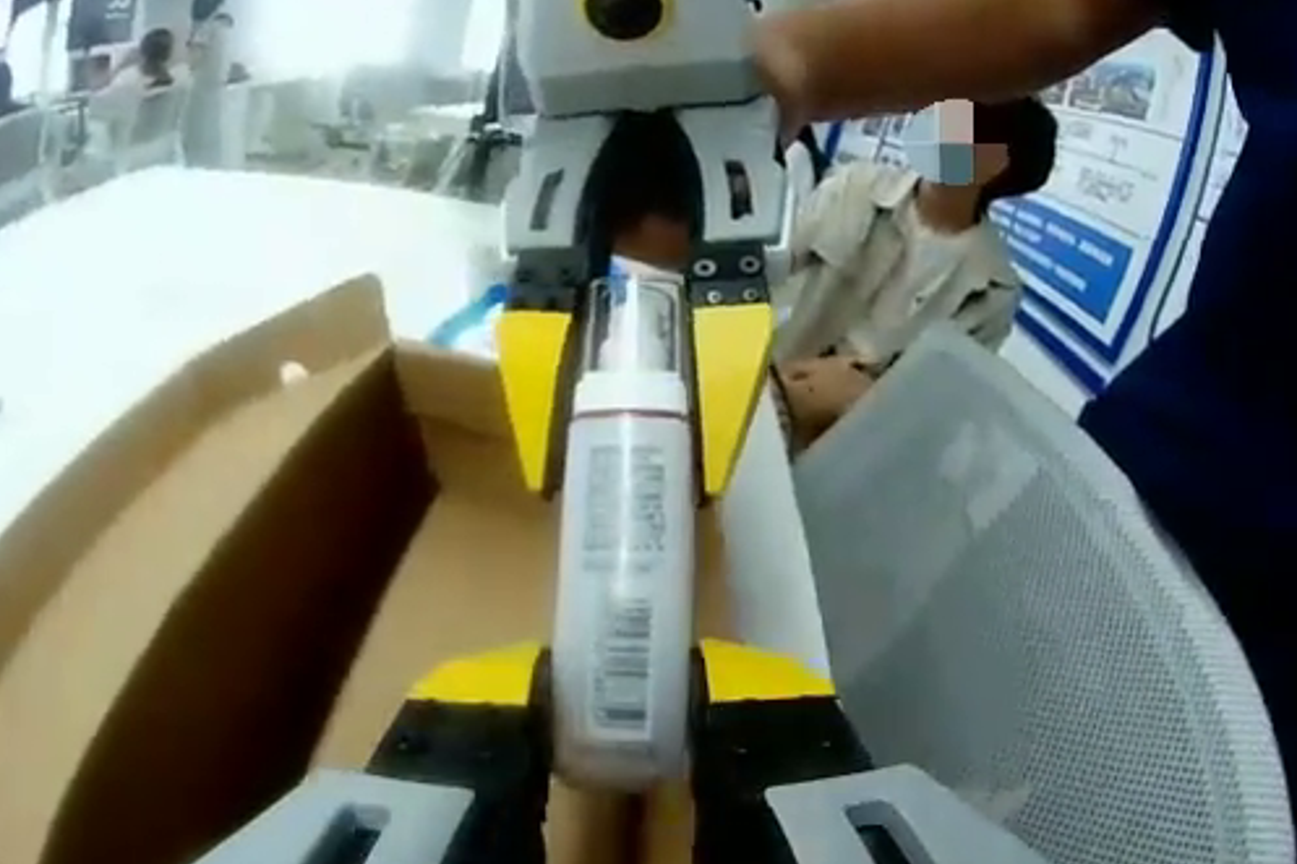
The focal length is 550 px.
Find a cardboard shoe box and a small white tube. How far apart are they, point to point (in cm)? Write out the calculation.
Cardboard shoe box: at (210, 617), depth ≈ 12.1 cm
Small white tube: at (627, 505), depth ≈ 11.5 cm
Difference in the image plane ≈ 13.1 cm
Depth difference = 12.1 − 11.5 = 0.6 cm
Straight-line distance = √(difference in the image plane² + depth difference²) = √(13.1² + 0.6²) = 13.1 cm
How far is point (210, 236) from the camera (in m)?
0.51
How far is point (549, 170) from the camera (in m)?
0.16
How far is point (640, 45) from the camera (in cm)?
13.9
